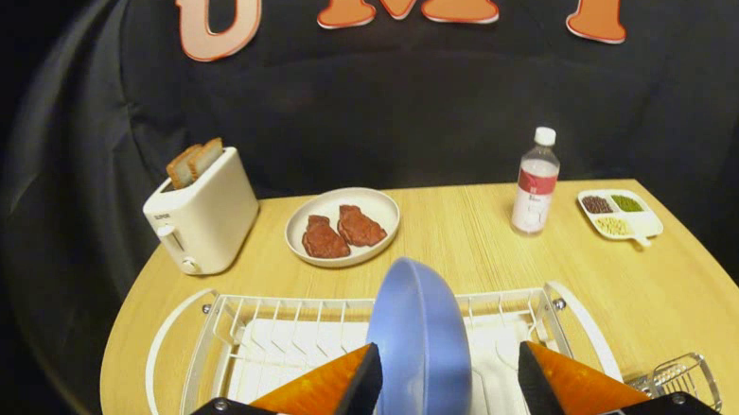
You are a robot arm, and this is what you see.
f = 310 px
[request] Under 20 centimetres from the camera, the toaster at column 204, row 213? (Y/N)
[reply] N
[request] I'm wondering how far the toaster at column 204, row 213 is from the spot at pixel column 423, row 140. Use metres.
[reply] 0.447 metres
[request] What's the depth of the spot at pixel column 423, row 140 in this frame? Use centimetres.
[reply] 62.7 centimetres
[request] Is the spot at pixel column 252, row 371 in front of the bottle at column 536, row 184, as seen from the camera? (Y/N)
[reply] Y
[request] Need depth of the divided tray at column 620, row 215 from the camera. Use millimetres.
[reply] 411 millimetres
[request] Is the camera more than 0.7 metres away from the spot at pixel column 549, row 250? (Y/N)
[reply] N
